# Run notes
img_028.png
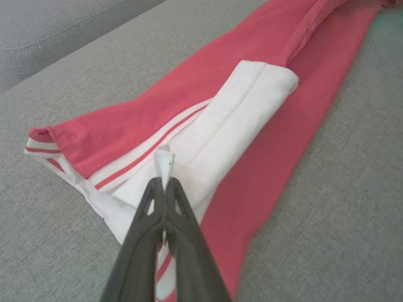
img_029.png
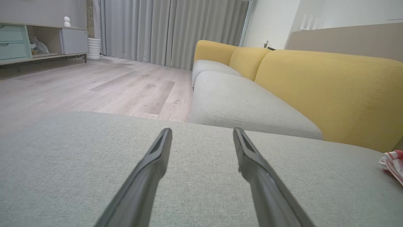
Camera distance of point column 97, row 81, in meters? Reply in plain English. Its depth is about 1.666 m.
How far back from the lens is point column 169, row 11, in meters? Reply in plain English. Roughly 2.988 m from the viewpoint.
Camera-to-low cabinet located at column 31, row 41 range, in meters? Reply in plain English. It's about 1.622 m away.
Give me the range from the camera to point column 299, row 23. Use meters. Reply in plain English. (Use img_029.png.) The depth is 1.542 m.
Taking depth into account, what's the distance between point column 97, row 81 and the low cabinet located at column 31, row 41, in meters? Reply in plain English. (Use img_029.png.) Approximately 0.920 m.
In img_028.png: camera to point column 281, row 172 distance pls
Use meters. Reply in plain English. That's 0.181 m.
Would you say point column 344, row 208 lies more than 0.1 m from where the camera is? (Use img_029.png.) yep
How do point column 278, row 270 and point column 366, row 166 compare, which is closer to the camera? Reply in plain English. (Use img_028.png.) Point column 278, row 270, by the look of it.
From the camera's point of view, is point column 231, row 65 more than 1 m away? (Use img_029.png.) yep
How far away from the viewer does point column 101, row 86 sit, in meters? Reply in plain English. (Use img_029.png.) That's 1.581 m.
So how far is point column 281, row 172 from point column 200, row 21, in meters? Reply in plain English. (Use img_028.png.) I'd say 0.234 m.
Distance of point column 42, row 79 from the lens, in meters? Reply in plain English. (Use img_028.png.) Roughly 0.264 m from the viewpoint.
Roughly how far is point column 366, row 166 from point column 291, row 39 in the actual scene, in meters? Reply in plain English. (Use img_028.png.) roughly 0.132 m
